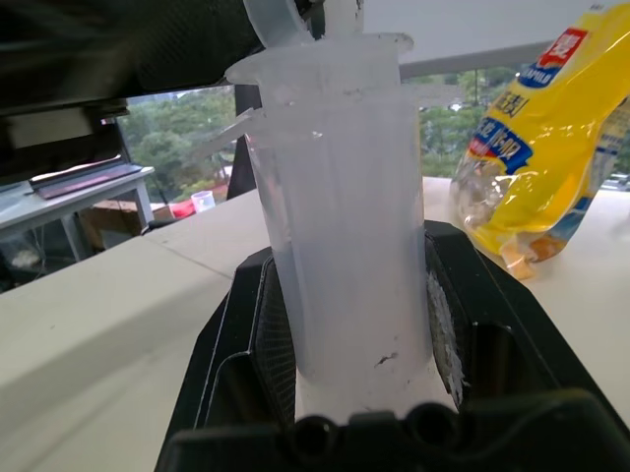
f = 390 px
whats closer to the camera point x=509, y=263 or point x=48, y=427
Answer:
point x=48, y=427
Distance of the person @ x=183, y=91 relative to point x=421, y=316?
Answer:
I don't see the person anywhere in the frame.
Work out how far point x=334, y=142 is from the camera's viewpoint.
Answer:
68mm
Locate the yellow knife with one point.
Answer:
No yellow knife in view, so I can't say.
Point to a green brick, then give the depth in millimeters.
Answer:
The camera can't see the green brick from here.
